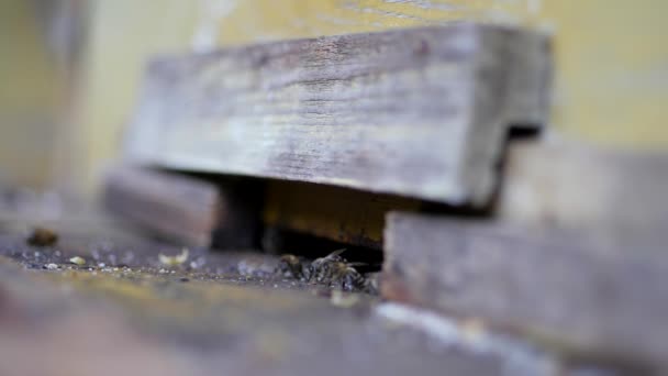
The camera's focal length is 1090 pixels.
Measured from the camera, the bee at column 344, row 276 is thirty-three centimetres away.
